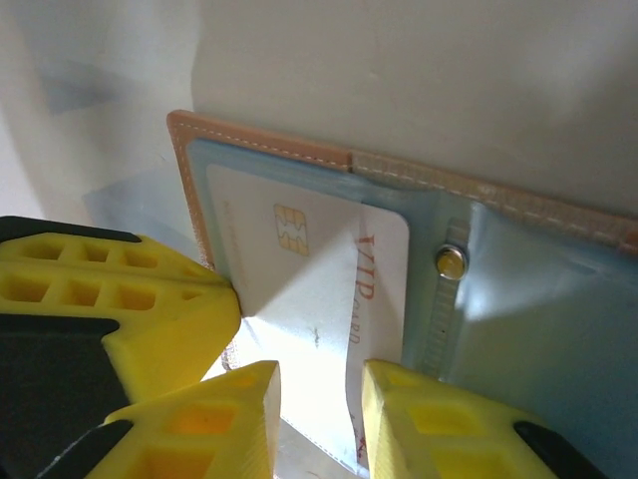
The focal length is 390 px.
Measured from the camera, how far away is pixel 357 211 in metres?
0.08

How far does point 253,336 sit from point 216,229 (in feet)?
0.12

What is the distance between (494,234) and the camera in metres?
0.06

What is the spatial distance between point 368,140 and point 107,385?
0.08 m

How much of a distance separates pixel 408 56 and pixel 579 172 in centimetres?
3.0

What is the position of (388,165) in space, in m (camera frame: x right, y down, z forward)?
(0.013, -0.014, 0.071)

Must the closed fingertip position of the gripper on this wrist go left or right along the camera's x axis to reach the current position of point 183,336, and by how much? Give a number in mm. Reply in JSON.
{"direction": "left", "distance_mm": 36}

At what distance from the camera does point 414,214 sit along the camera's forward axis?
70 mm

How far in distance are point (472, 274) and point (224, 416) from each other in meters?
0.05

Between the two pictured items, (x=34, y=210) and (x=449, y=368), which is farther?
(x=34, y=210)

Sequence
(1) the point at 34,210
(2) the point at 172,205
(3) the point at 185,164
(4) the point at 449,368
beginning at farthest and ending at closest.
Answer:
(1) the point at 34,210
(2) the point at 172,205
(3) the point at 185,164
(4) the point at 449,368

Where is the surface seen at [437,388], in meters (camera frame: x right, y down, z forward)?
(0.023, 0.029, 0.075)

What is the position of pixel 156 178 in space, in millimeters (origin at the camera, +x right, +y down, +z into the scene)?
(-56, -21, 135)

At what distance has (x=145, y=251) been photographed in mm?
121

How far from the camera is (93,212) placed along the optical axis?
19.8 cm

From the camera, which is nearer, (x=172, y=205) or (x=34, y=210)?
(x=172, y=205)

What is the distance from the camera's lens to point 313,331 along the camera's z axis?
10.3cm

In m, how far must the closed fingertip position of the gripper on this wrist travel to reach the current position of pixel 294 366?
0.03

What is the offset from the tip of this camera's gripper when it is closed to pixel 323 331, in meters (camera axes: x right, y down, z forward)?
(0.000, -0.010, 0.006)

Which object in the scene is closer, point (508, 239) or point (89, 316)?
point (508, 239)

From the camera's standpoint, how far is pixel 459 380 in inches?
3.15

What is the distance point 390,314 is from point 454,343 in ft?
0.04

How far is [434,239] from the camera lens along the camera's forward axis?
0.07 metres

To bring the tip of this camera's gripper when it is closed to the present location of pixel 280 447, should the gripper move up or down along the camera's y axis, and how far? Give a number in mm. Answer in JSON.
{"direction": "down", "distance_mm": 60}

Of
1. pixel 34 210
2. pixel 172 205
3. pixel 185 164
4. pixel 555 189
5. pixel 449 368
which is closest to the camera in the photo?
pixel 555 189

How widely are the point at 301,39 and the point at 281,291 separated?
0.06 metres

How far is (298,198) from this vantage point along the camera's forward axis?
0.09m
